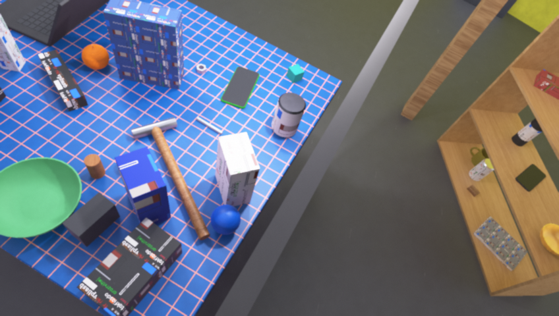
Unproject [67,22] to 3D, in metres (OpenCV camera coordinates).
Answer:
(-0.580, -0.372, 0.982)

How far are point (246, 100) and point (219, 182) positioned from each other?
0.29 m

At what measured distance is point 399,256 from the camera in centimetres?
154.0

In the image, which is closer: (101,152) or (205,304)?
(101,152)

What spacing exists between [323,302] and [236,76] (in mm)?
904

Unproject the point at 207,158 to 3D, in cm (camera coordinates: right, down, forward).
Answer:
(-18.3, 0.3, 91.7)

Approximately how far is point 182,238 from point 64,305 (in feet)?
2.38

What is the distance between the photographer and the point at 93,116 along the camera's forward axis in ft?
3.02

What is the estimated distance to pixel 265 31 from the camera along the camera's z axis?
2.17m

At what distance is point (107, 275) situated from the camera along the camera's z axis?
2.196ft

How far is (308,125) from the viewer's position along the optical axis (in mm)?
1042

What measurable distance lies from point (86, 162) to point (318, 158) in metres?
0.64

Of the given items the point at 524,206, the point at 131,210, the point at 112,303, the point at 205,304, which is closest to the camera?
the point at 112,303

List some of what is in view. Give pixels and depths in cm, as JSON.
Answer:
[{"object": "bowl", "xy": [37, 196], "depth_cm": 78.1}, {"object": "box", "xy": [132, 269], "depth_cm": 68.3}]

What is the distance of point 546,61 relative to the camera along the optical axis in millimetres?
1475

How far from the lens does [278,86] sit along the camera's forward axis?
1.10 m

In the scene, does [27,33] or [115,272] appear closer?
[115,272]

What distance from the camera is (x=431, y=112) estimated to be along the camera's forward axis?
6.765 feet
